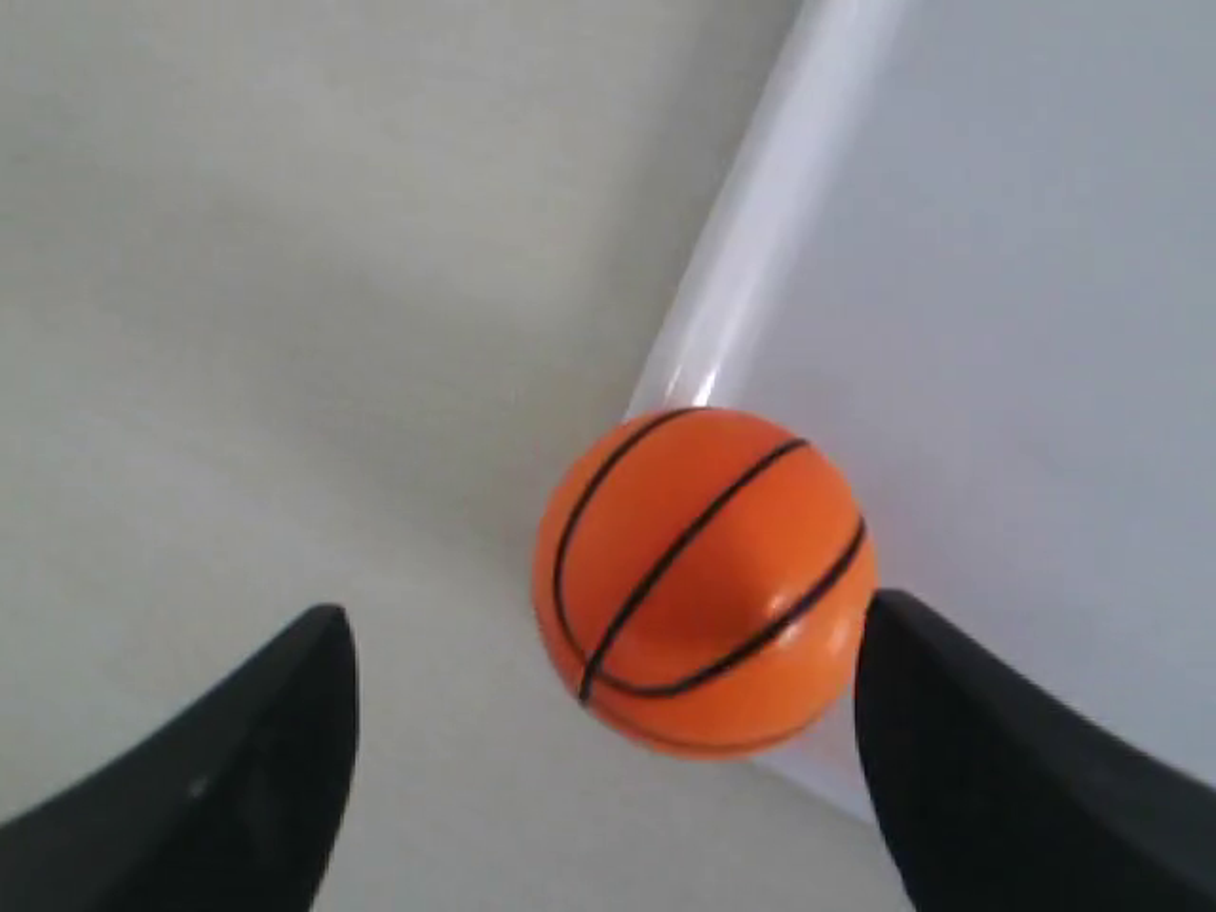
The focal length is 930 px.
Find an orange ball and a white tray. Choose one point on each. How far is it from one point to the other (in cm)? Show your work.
Orange ball: at (703, 580), depth ≈ 14.2 cm
White tray: at (1064, 380), depth ≈ 18.4 cm
Gap across the image ≈ 8.1 cm
Depth gap = 18.4 - 14.2 = 4.2 cm
Distance = √(gap across the image² + depth gap²) = √(8.1² + 4.2²) = 9.1 cm
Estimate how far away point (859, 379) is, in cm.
19.4
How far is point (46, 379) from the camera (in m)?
0.249
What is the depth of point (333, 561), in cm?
22.1
